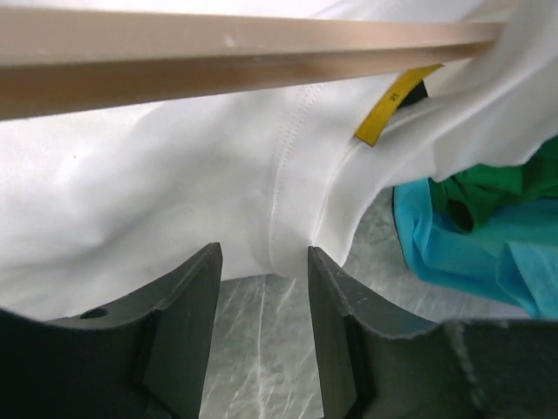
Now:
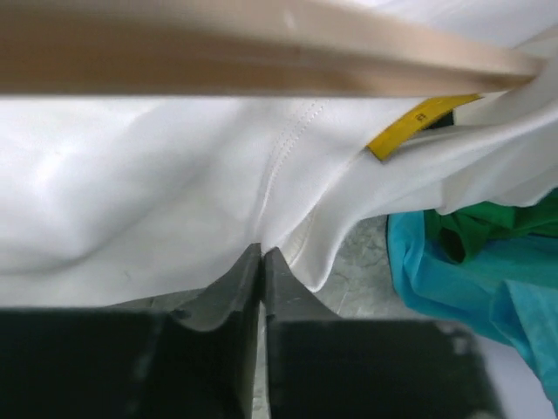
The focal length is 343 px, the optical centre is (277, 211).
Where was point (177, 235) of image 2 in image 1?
[187, 224]
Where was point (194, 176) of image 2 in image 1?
[197, 169]
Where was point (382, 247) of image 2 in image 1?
[390, 223]
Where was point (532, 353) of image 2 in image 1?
[538, 310]
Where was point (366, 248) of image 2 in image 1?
[374, 225]
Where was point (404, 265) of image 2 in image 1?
[414, 240]
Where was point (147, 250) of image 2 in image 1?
[162, 240]
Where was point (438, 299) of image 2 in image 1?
[449, 269]
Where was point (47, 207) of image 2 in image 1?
[70, 208]
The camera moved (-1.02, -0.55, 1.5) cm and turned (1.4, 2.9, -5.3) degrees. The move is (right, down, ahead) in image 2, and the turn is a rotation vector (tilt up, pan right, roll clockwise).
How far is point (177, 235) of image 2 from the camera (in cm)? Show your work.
Match in image 1: (187, 224)
Lens distortion: small
Corrected for the turn = (187, 224) rotated by (-1.4, -2.9, 5.3) degrees = (167, 223)
Shift in y = 223 − 235 = -12 px
Pixels from centre = 223 − 211 = 12 px
Depth = (focal length × move down − pixels from centre × move ahead) ÷ shift = (343 × (-0.55) − 12 × 1.5) ÷ (-12) = (-188.65 − 18) ÷ (-12) = -206.65 ÷ (-12) = 17.2 cm
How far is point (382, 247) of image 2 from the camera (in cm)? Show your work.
Match in image 1: (390, 223)
Lens distortion: small
Corrected for the turn = (390, 223) rotated by (-1.4, -2.9, 5.3) degrees = (369, 241)
Shift in x = 369 − 382 = -13 px
Pixels from centre = 369 − 277 = 92 px
Depth = (focal length × move right − pixels from centre × move ahead) ÷ shift = (343 × (-1.02) − 92 × 1.5) ÷ (-13) = (-349.86 − 138) ÷ (-13) = -487.86 ÷ (-13) = 37.5 cm
